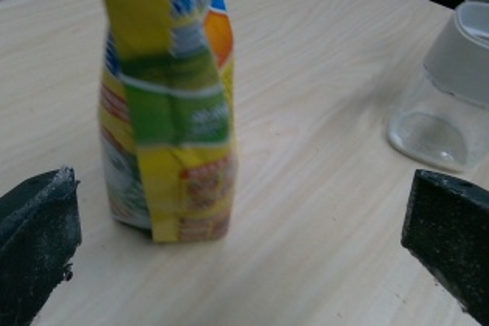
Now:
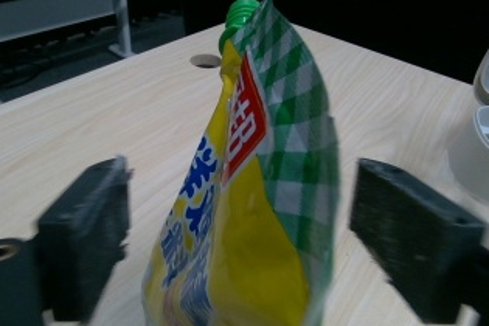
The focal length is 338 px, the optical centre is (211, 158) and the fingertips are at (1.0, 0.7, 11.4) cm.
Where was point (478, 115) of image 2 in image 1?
[461, 13]
